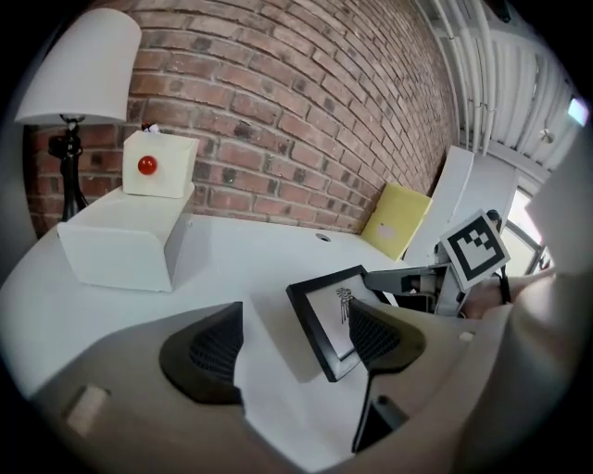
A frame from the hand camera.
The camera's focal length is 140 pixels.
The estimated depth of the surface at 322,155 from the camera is 0.397 m.
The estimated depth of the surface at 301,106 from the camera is 0.289 m.
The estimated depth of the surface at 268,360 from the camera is 0.113 m.
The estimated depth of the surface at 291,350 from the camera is 0.131 m.
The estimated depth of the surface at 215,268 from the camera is 0.196 m.
